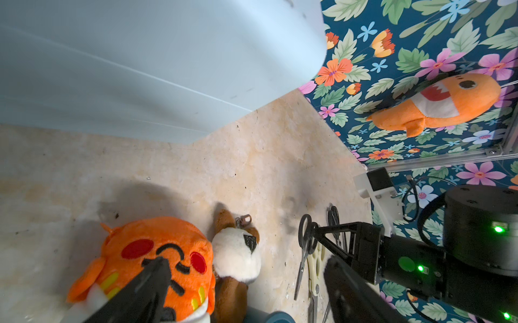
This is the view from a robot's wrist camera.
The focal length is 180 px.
Which side would I find the brown-and-white plush on relative to my fingers, left or right?
left
how far ahead of the gripper tips is the brown-and-white plush along its axis
In centimetres, please. No need to be exact.
6
